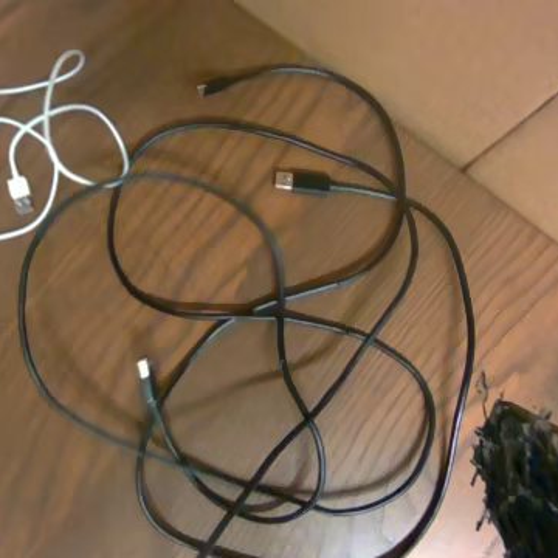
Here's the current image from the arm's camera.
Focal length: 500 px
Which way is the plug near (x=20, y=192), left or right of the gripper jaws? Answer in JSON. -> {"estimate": "left"}
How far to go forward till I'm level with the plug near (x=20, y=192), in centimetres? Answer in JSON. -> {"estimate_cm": 30.5}
